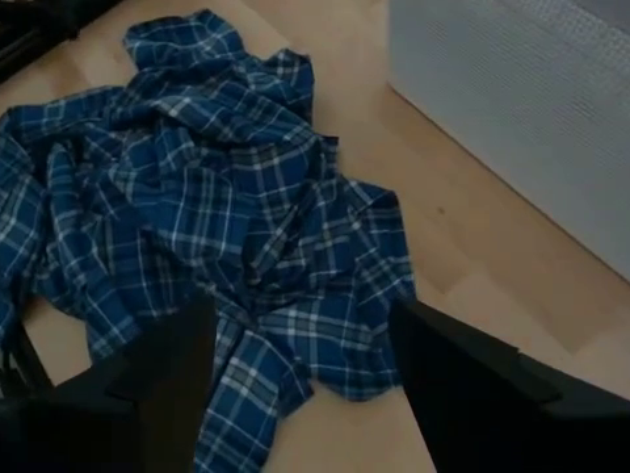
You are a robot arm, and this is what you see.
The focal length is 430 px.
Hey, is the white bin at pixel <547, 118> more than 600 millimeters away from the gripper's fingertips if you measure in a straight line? no
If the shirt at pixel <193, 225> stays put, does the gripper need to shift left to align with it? yes
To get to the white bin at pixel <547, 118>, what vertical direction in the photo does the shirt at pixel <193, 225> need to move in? up
